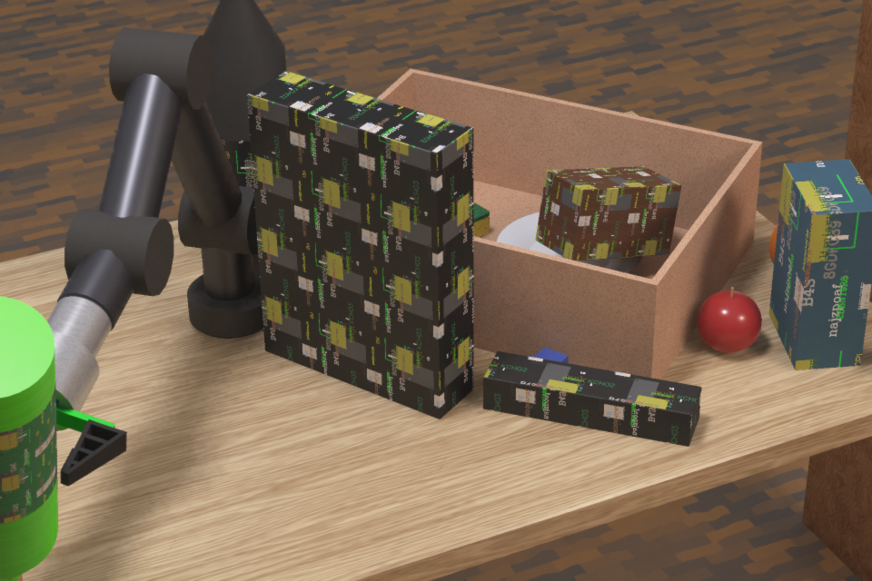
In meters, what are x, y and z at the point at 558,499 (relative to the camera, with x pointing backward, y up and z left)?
(-1.661, -0.180, -0.105)

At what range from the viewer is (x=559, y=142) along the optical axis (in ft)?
6.74

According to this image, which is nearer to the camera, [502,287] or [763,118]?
[502,287]

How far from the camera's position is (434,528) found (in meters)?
1.63

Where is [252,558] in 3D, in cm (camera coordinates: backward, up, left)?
(-160.0, -22.3, 15.2)

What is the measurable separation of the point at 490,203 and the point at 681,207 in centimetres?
20.9

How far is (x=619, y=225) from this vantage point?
190.6 cm

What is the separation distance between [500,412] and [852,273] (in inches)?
13.65

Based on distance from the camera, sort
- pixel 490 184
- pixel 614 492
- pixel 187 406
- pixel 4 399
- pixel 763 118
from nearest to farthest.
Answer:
pixel 4 399 → pixel 614 492 → pixel 187 406 → pixel 490 184 → pixel 763 118

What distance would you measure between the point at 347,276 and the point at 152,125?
9.74 inches

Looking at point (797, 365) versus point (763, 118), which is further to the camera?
point (763, 118)

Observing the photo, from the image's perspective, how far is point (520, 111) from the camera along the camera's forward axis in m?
2.06

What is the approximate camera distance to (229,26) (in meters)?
1.85

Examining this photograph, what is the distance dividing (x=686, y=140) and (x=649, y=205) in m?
0.11

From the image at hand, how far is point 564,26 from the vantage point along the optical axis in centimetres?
425.6

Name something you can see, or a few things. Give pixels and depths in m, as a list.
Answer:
- box (608, 212): 1.892 m

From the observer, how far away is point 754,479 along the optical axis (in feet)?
9.49

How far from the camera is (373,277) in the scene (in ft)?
5.66
